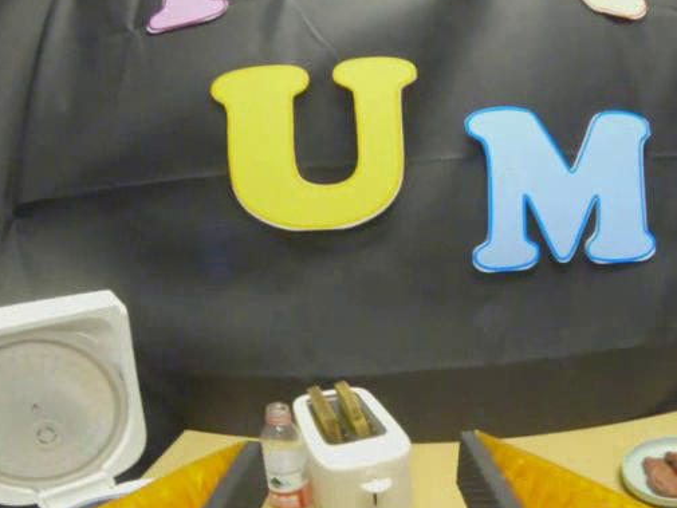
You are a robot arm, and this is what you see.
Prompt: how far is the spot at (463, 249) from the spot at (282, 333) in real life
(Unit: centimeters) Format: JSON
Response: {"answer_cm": 36.6}

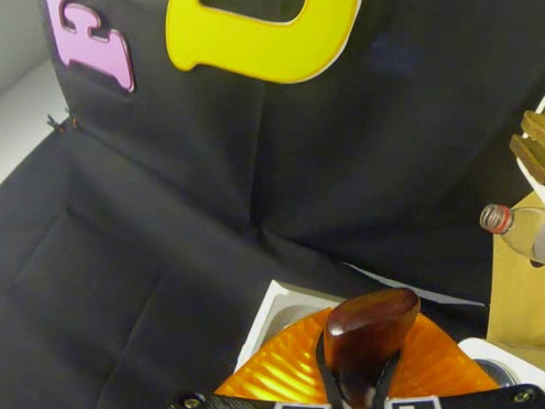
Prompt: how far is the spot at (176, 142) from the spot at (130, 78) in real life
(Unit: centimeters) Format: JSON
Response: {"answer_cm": 18.2}

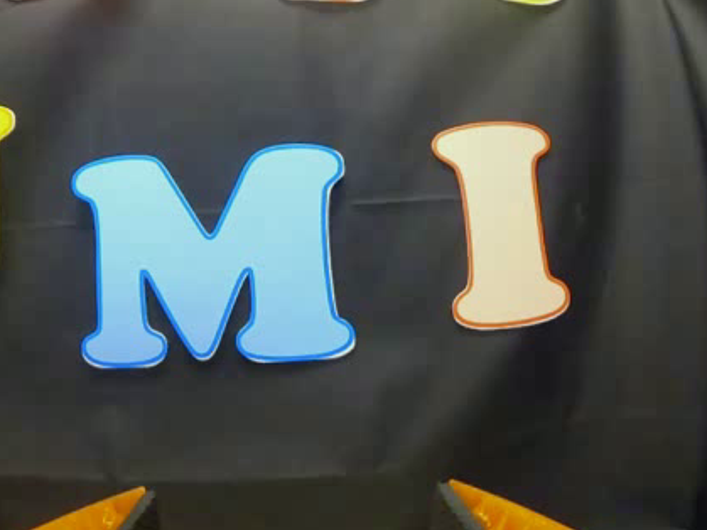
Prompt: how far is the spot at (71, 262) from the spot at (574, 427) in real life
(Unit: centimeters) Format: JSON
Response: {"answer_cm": 73.6}

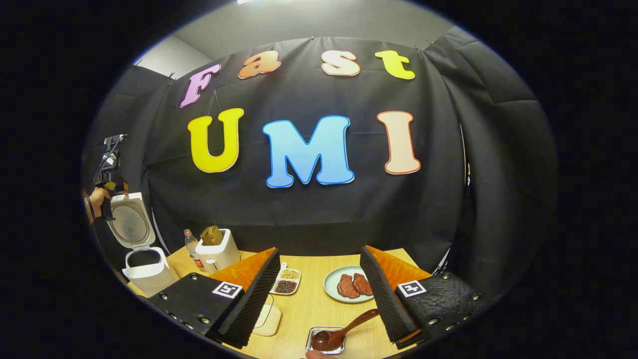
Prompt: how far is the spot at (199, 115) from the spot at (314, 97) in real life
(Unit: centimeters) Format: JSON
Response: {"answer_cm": 59.1}

